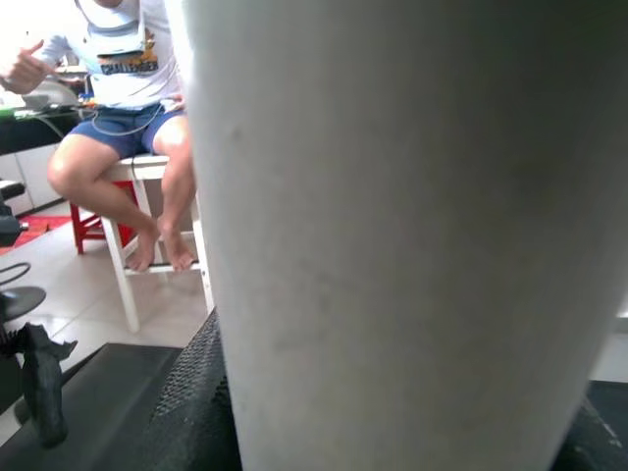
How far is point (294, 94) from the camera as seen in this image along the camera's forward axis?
0.045 meters

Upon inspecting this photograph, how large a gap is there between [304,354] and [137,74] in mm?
1306

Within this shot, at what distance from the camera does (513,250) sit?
4.8 cm

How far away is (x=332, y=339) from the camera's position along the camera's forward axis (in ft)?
0.179

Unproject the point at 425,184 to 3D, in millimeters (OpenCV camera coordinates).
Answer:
(13, -5, 46)

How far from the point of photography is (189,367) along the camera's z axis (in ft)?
0.223

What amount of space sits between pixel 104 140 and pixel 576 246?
1.329 metres

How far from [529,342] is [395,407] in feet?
0.067

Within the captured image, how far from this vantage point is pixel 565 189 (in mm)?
46

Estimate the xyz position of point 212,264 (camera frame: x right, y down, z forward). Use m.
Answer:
(-0.016, 0.005, 0.063)

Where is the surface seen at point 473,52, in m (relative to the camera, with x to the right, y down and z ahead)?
(0.016, -0.019, 0.041)

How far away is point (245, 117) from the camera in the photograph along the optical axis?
4.9cm

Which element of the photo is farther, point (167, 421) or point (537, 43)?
point (167, 421)

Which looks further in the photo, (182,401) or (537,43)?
(182,401)

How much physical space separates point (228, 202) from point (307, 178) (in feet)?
0.043

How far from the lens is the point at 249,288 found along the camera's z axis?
0.057 m

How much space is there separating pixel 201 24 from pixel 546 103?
4.1 centimetres

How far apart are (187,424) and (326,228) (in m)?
0.038

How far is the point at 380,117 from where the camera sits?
0.044 meters

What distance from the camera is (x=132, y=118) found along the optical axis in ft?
4.055
